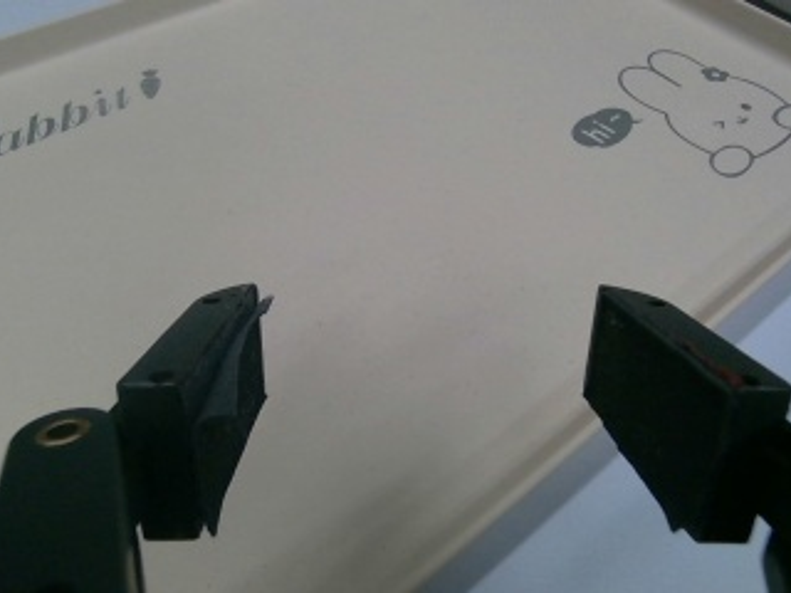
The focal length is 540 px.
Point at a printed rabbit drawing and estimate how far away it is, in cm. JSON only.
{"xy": [723, 112], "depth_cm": 22.6}
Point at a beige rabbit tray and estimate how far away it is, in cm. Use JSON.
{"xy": [431, 164], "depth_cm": 20.6}
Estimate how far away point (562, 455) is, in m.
0.137
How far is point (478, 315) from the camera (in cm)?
16.9
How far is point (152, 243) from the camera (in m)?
0.183
